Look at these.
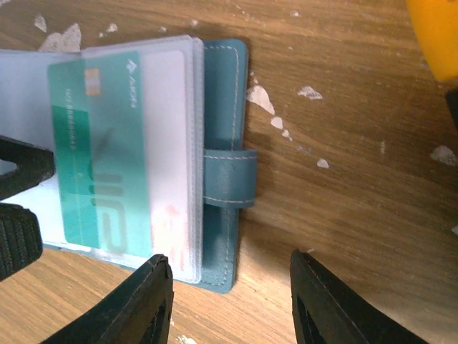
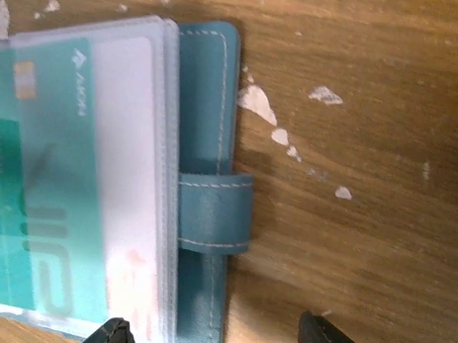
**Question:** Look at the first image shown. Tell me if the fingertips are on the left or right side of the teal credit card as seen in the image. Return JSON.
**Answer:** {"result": "right"}

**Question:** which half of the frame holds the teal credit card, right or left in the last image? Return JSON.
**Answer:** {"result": "left"}

